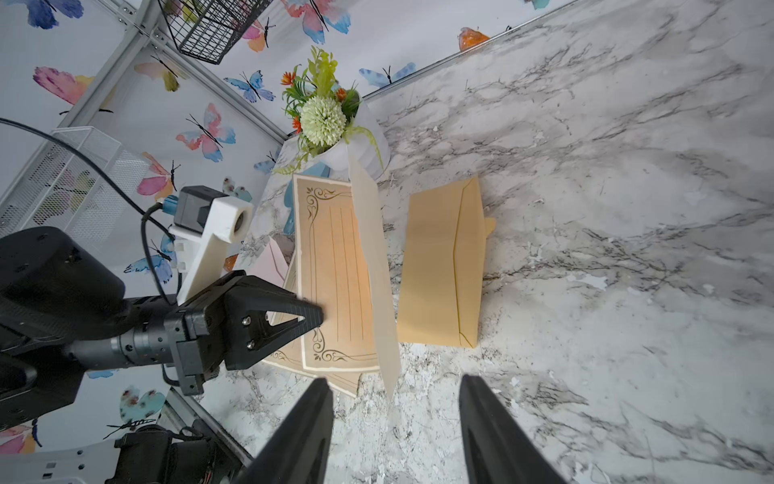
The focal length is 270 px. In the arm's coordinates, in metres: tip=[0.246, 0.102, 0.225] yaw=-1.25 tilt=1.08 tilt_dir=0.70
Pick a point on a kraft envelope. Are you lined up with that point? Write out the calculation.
Kraft envelope: at (450, 229)
Spot straight below the gripper: (527, 398)
Offset right in the picture ≈ -0.052 m
Offset up in the picture ≈ 0.184 m
Picture right, in the arm's axes = (cos(yaw), sin(yaw)) = (cos(-1.25), sin(-1.25)) = (0.315, -0.949)
Picture up, in the arm's axes = (-sin(yaw), cos(yaw)) = (0.949, 0.315)
Move = offset right × picture right + offset up × picture up = -0.052 × (0.315, -0.949) + 0.184 × (0.949, 0.315) = (0.158, 0.107) m
Goal = tip + move = (0.246, 0.102) + (0.158, 0.107) = (0.404, 0.209) m
Distance to move = √(0.158² + 0.107²) = 0.191 m
Lined up (within 0.02 m)? 0.191 ≥ 0.02, so no
